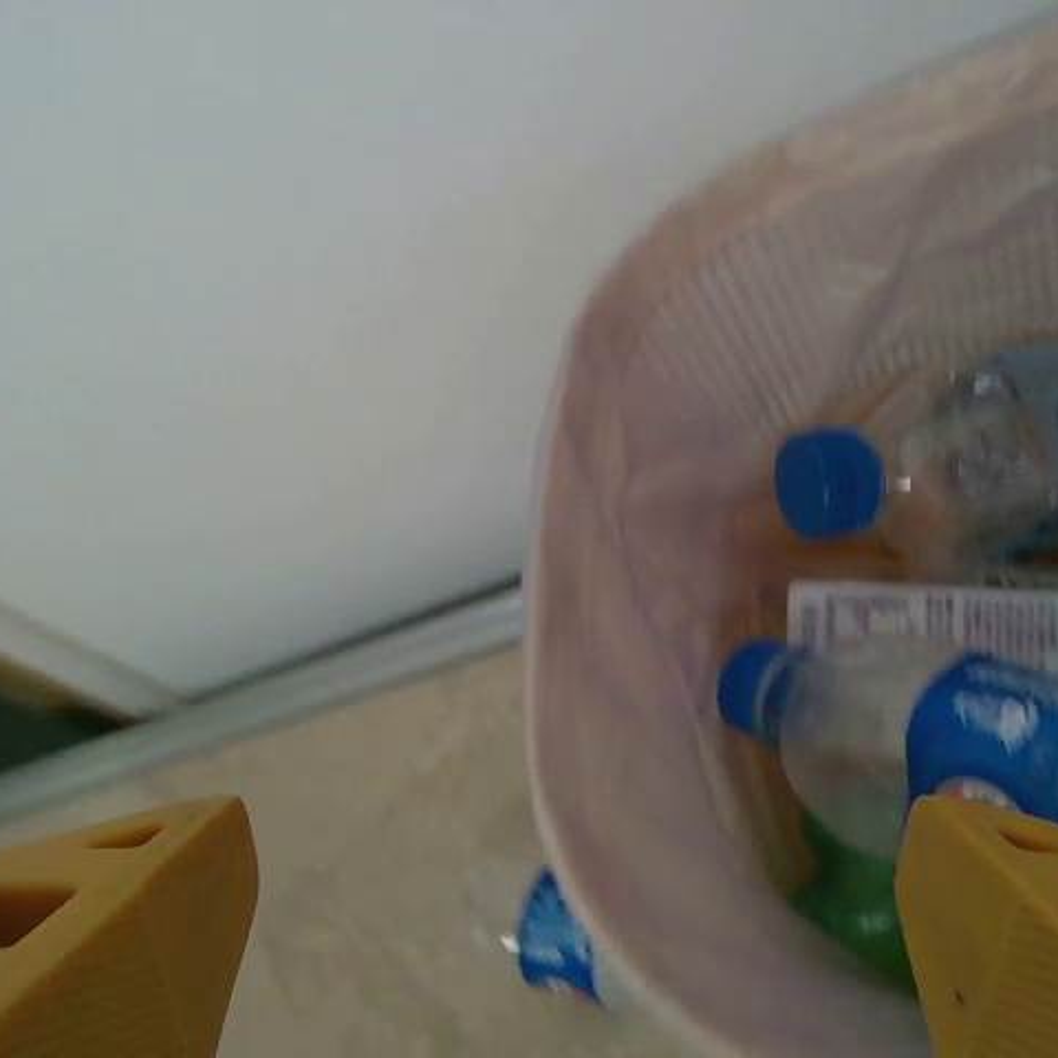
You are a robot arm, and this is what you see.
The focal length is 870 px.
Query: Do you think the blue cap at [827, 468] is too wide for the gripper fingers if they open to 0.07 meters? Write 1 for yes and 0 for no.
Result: 0
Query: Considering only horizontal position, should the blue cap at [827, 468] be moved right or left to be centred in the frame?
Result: left
